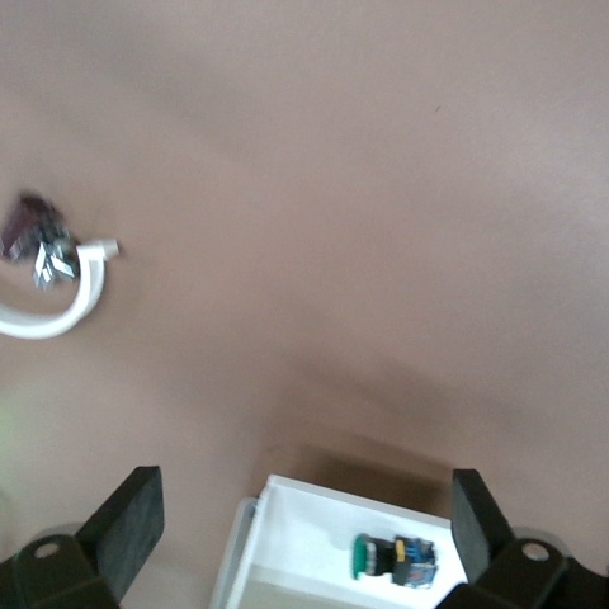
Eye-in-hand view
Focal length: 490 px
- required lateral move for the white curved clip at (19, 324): left
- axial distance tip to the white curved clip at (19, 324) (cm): 32.1
